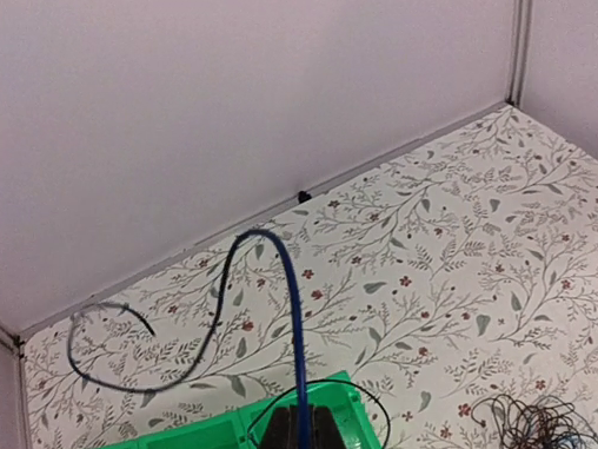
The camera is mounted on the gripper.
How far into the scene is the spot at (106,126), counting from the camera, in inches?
19.2
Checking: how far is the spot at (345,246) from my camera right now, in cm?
61.1
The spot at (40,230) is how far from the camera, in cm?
52.4
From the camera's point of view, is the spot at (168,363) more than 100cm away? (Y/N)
N
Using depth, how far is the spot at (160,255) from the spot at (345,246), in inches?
12.3
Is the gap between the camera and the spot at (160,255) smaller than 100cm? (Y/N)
Y
